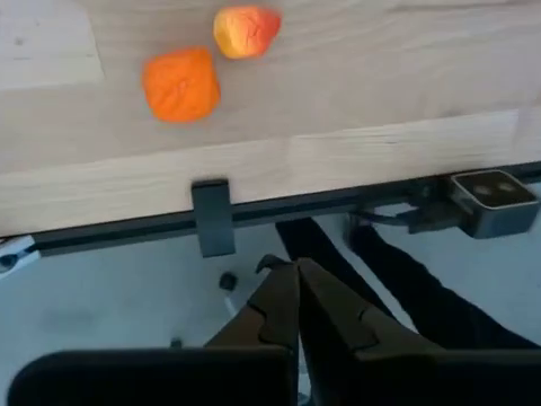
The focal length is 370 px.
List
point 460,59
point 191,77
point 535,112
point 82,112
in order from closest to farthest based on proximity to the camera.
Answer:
point 191,77 < point 82,112 < point 460,59 < point 535,112

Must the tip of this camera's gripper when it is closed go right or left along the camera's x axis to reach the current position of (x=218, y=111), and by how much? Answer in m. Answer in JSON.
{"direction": "left", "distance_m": 0.040}

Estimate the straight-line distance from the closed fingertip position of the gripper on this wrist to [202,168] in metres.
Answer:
0.153

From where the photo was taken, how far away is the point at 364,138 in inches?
10.11

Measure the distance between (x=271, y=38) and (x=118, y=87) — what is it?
3.66 inches

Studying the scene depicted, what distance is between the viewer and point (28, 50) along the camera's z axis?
194mm

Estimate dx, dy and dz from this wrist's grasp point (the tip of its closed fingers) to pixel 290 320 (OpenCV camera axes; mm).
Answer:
(-3, 2, -41)

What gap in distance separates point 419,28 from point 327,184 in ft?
0.377

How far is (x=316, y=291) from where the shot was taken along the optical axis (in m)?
0.082

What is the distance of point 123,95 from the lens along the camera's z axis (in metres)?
0.214

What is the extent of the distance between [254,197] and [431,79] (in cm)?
14.3

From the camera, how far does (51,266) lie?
364mm

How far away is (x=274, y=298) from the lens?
0.256 feet

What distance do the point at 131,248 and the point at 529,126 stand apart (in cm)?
34.0

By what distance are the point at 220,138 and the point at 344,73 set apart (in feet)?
0.291

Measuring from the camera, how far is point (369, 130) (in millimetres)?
254

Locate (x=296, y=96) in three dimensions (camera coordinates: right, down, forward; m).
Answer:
(0.017, -0.068, 0.234)

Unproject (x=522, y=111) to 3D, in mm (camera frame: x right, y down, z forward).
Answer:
(183, -67, 269)

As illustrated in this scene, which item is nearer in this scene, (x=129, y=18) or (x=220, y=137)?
(x=129, y=18)

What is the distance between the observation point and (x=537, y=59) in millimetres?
251

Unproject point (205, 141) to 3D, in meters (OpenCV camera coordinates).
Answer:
(-0.043, -0.040, 0.237)

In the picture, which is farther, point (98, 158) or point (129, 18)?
point (98, 158)

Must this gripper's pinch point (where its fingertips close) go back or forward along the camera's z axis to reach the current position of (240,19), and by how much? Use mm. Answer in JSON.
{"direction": "forward", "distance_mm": 75}

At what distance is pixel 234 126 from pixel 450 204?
0.160 metres

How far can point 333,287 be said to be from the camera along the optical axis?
0.278 ft

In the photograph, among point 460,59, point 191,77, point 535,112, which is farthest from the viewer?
point 535,112

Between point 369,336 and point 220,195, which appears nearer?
point 369,336
